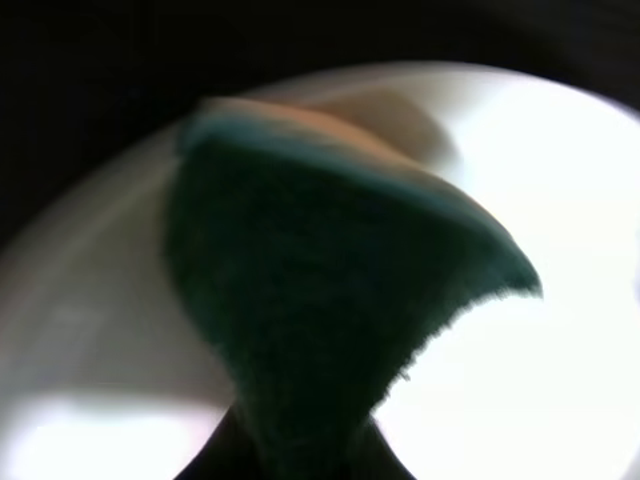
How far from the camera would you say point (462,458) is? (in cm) 12.3 centimetres
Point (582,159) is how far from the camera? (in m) 0.104 metres
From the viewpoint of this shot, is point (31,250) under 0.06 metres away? nope
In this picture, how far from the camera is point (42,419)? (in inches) 3.5 inches
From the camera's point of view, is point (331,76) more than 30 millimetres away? yep
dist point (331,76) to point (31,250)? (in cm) 6.5 centimetres
